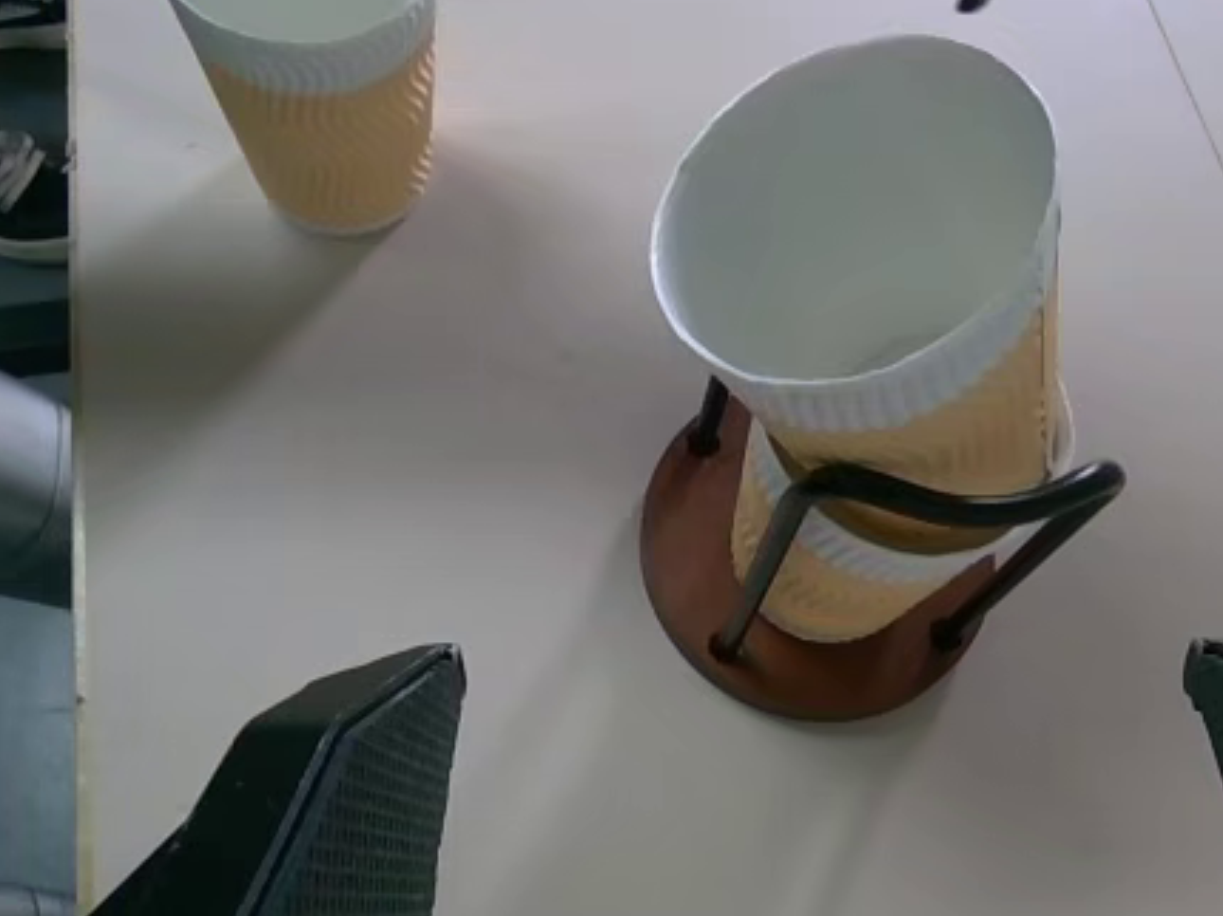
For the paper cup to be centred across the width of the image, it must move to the left.
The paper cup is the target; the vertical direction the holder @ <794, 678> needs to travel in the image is up.
